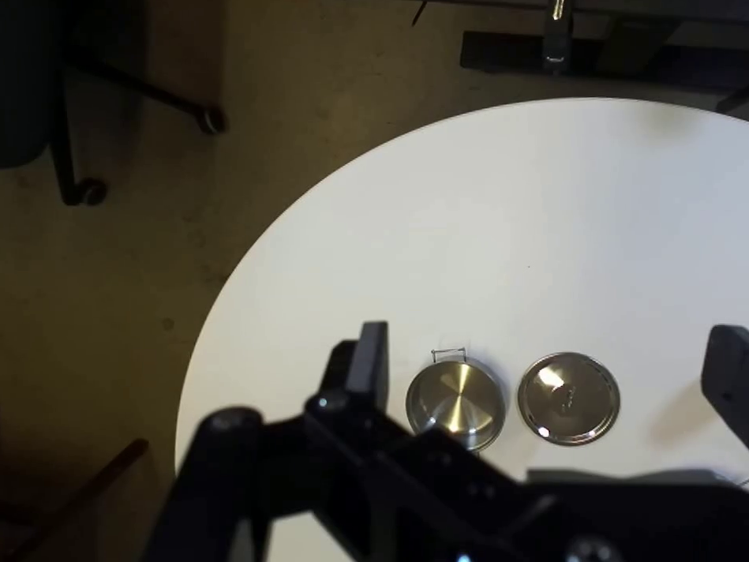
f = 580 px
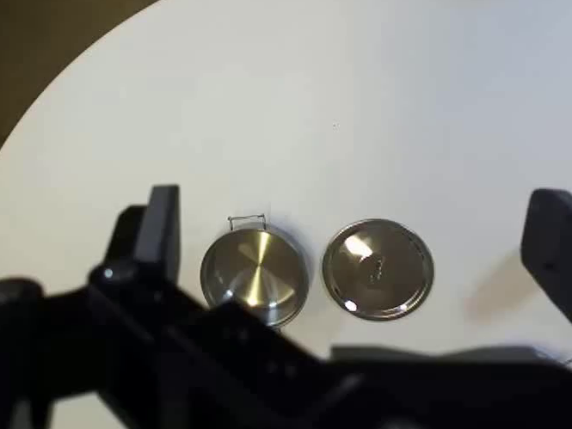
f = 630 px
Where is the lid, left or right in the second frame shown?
Right
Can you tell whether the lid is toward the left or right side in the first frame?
Right
